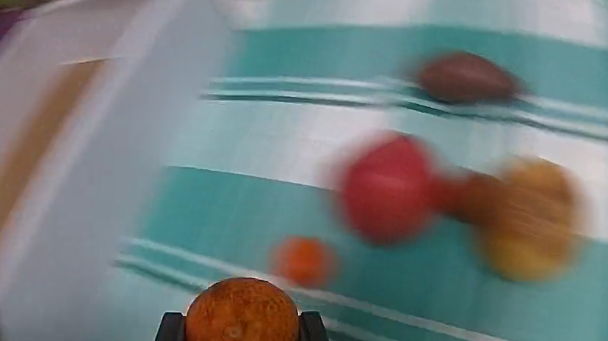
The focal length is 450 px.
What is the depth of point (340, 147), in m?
0.327
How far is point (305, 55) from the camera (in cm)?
39.4
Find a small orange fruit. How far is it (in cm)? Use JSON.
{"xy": [241, 326], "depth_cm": 11.0}
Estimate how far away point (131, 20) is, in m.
0.464
